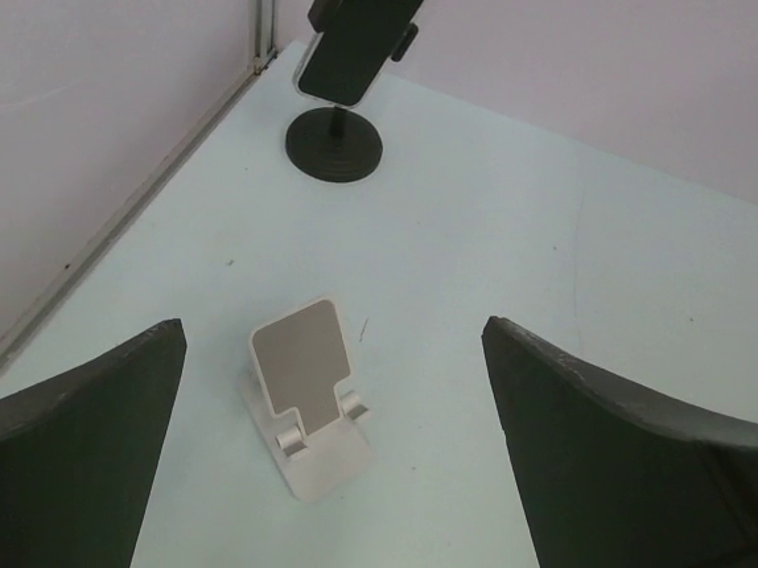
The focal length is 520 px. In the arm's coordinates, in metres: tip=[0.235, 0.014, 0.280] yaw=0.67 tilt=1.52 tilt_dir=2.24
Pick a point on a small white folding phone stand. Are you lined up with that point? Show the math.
Small white folding phone stand: at (307, 402)
Going straight down, the gripper lands at: (287, 507)
Offset right in the image ~ 0.007 m
Offset up in the image ~ 0.052 m
Image right, in the arm's axes = (cos(yaw), sin(yaw)) = (cos(0.67), sin(0.67)) = (0.784, 0.621)
Image up, in the arm's axes = (-sin(yaw), cos(yaw)) = (-0.621, 0.784)
Move = offset right * image right + offset up * image up = 0.007 * (0.784, 0.621) + 0.052 * (-0.621, 0.784) = (-0.027, 0.045) m
Goal = tip + move = (0.235, 0.014) + (-0.027, 0.045) = (0.208, 0.059) m
Distance to move = sqrt((-0.027)**2 + 0.045**2) = 0.052 m
Lined up (within 0.02 m)? 0.052 >= 0.02, so no
